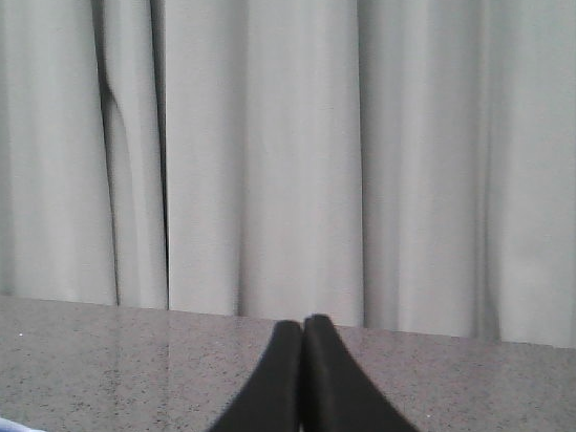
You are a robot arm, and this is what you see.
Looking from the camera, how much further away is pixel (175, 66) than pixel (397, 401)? 6.8 inches.
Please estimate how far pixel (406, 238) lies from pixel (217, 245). 9.6 inches.
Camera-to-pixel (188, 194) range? 26.2 inches.
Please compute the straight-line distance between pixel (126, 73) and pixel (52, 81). 4.0 inches.
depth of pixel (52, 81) 27.1 inches.
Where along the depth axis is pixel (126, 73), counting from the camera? 26.4 inches.
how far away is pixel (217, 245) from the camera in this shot 26.6 inches.
